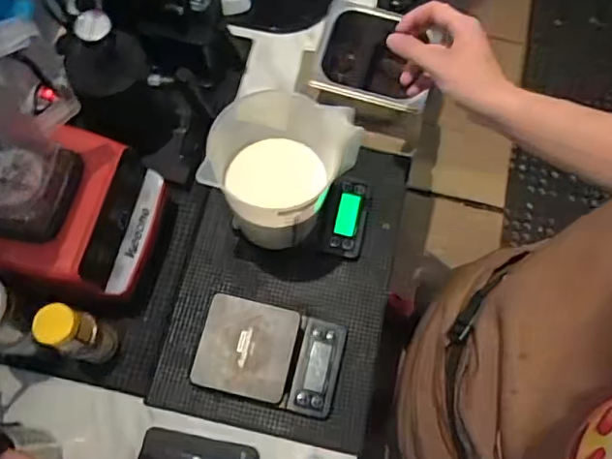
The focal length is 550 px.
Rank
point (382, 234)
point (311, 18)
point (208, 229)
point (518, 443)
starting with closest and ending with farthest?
point (518, 443)
point (208, 229)
point (311, 18)
point (382, 234)

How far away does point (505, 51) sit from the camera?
1876 millimetres

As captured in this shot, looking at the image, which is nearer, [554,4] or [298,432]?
[298,432]

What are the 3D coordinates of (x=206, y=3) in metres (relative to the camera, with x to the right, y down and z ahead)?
(-0.134, -0.306, 0.747)

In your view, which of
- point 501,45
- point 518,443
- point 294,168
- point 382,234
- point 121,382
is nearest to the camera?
point 518,443

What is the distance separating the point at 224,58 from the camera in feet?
2.771

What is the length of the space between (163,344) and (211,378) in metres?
0.099

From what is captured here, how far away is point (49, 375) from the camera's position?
746 millimetres

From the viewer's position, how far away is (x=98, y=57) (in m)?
0.698

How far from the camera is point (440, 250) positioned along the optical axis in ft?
5.436

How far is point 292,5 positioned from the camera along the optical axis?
110.3 centimetres

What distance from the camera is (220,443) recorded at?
0.715 metres

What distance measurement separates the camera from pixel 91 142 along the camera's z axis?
2.205 ft

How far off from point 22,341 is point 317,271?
39.1 centimetres

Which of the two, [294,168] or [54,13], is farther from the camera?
[54,13]

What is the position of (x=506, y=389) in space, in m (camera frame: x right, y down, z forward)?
(0.142, 0.114, 0.391)

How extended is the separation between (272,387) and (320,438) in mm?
91

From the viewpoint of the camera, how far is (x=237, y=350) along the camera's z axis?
73.9 centimetres

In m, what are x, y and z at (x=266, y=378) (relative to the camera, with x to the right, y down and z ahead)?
(-0.052, 0.198, 0.735)

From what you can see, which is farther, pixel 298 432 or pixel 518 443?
pixel 298 432

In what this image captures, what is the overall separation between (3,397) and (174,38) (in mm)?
537

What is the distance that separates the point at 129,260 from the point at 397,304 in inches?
36.46

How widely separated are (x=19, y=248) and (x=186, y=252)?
23.5cm
